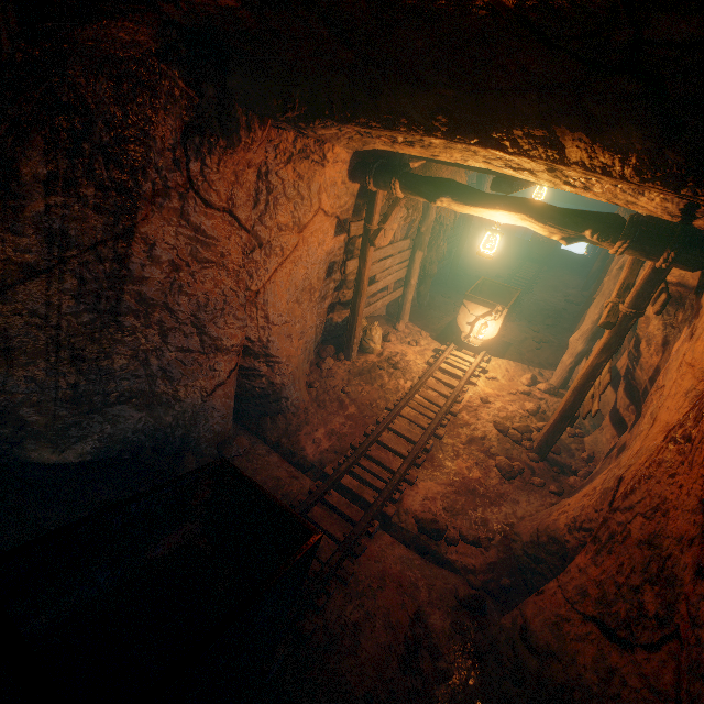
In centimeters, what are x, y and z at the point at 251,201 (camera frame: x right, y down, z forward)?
(-131, -195, 457)

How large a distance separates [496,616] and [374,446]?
275 centimetres

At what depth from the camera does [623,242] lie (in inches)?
162

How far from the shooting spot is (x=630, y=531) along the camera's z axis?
281 cm

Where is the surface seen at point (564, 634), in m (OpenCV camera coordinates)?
(1.75, 2.32, 2.89)

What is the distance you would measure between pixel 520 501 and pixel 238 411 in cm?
486

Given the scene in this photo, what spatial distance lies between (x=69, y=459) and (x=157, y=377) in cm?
132

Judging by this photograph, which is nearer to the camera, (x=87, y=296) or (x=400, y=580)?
(x=87, y=296)

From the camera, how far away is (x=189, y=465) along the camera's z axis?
4551mm

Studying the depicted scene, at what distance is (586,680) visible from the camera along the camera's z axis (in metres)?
2.55

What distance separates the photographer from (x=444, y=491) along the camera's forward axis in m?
5.43

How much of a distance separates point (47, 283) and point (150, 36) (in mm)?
2230

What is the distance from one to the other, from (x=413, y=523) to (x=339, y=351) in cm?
425

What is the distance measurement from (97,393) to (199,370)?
117cm

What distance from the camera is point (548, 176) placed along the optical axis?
10.4ft

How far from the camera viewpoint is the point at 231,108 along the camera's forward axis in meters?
3.47

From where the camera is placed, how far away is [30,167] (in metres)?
2.70

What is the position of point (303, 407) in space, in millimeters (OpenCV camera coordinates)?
(-904, 1026, 6504)

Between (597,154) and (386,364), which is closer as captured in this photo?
(597,154)

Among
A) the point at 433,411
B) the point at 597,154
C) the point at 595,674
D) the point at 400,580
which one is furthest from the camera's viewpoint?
the point at 433,411

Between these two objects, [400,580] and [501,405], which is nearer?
[400,580]

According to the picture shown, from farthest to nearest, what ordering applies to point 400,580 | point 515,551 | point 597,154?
point 515,551
point 400,580
point 597,154

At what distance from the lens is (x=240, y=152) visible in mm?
3791
